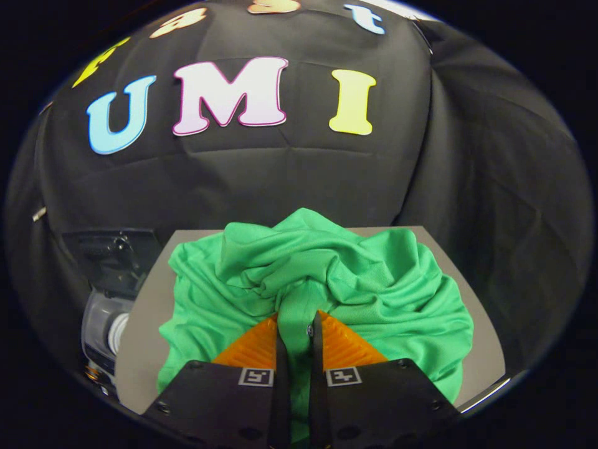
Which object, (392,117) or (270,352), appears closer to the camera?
(270,352)

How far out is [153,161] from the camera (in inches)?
20.48

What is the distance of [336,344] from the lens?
0.303ft

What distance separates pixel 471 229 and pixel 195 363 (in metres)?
0.801

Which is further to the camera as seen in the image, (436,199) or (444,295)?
(436,199)

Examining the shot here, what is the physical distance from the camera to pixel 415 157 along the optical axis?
2.266ft

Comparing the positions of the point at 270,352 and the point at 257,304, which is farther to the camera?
the point at 257,304

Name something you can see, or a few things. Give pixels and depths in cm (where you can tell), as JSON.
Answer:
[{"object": "washing machine", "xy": [107, 293]}, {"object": "green shirt", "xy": [322, 280], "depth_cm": 15.6}]

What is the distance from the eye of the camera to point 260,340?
3.85 inches

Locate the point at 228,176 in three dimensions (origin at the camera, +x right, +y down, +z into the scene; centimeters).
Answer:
(-22.9, -18.1, 62.0)

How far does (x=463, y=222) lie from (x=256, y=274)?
29.01 inches

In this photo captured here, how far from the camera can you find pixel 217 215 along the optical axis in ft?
2.233

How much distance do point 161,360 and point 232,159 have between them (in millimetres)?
621

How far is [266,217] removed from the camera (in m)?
0.731

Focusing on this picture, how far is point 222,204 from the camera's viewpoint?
66.6cm

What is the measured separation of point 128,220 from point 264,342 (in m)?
0.813

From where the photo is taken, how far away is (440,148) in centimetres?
58.4

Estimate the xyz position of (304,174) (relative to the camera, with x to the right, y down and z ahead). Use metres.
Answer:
(0.020, -0.194, 0.679)
